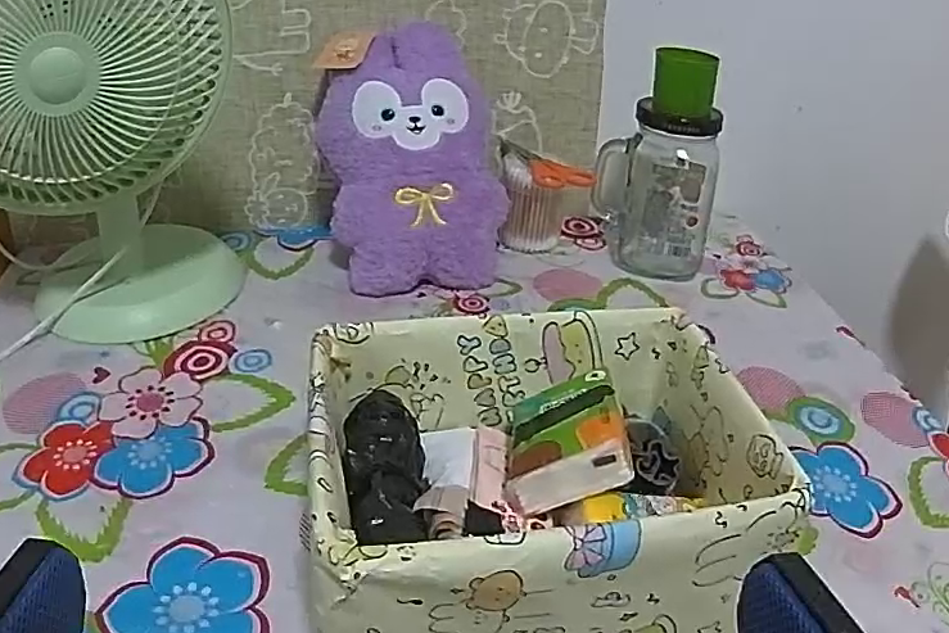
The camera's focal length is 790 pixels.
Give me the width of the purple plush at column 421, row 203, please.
0.122 m.
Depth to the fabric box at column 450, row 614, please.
0.273 m.
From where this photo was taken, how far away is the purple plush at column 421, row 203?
0.591 m.
